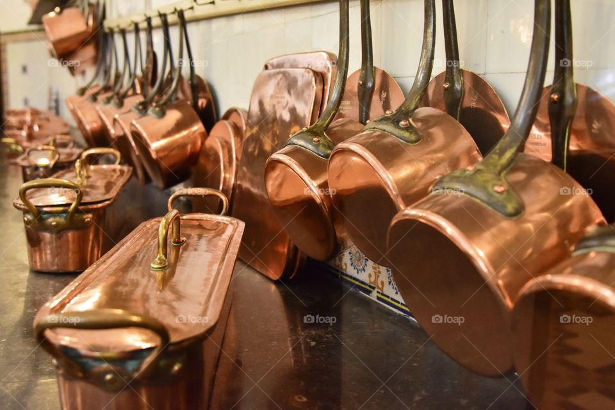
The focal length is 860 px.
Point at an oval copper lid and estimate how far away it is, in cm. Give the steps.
Position in the image: (154, 288)
Edges: (46, 334), (240, 242)
Apparent size = √((240 - 46)² + (334 - 242)²) = 215 px
Real size ≈ 27.7 cm
Distance = focal length · real size / apparent size = 860 · 27.7 / 215 = 110.8 cm
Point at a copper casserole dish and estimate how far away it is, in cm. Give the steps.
Position in the image: (69, 214)
Edges: (33, 269), (111, 150)
Apparent size = √((111 - 33)² + (269 - 150)²) = 142 px
Real size ≈ 26.1 cm
Distance = focal length · real size / apparent size = 860 · 26.1 / 142 = 158.1 cm
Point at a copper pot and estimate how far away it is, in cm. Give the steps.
Position in the image: (65, 30)
Edges: (63, 56), (68, 7)
Apparent size = √((68 - 63)² + (56 - 7)²) = 49 px
Real size ≈ 16.1 cm
Distance = focal length · real size / apparent size = 860 · 16.1 / 49 = 282.6 cm
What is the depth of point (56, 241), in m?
1.567
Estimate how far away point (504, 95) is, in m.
1.171
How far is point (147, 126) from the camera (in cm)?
179.6
